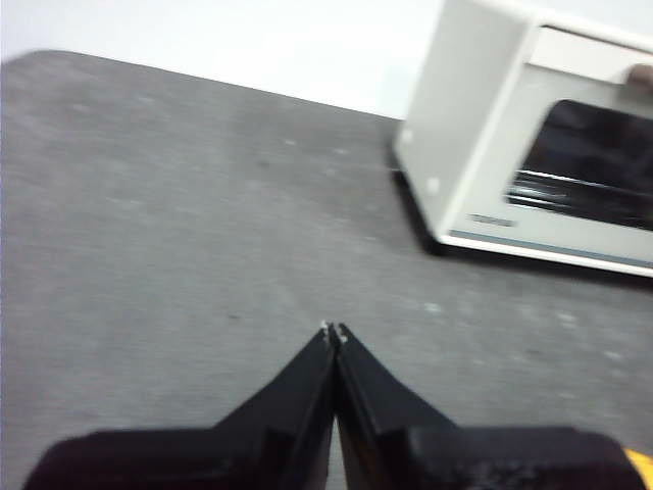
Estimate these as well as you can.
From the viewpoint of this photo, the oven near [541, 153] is 35.1 centimeters away.
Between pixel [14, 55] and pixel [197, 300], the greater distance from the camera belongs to pixel [14, 55].
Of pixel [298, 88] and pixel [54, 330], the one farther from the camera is pixel [298, 88].
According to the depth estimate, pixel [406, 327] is 33.1 centimeters from the camera.
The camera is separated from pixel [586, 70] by 31.6 centimeters.
